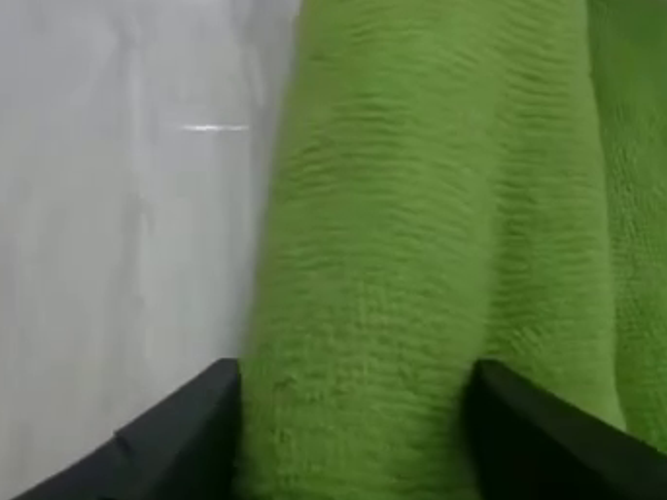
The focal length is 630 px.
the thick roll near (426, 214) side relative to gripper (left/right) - right
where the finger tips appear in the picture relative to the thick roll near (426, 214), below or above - below
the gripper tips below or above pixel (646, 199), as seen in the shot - below
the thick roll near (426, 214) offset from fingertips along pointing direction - 14 millimeters
